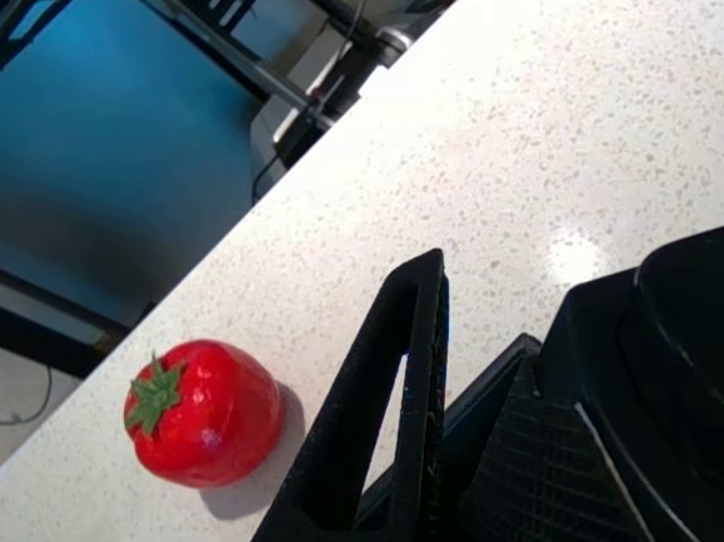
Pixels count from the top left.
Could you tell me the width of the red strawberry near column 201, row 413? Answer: approx. 0.081 meters
